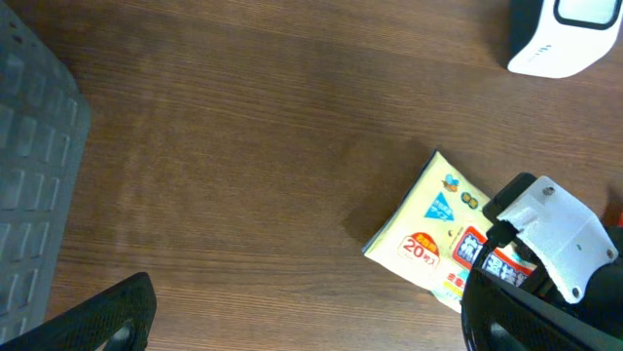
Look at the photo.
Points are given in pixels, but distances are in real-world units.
I want to know how far the point at (492,88) is from the point at (34,137). Roughly is fine.
Answer:
Around 450 millimetres
I need the actual distance from the point at (557,225) to the point at (410,266), not the on-screen one. Roughly is fine.
Answer:
Around 131 millimetres
The point at (557,225) — depth? Roughly is fine.
Answer:
Around 208 millimetres
Tell which is farther away: the point at (34,137) or the point at (410,266).
Answer:
The point at (410,266)
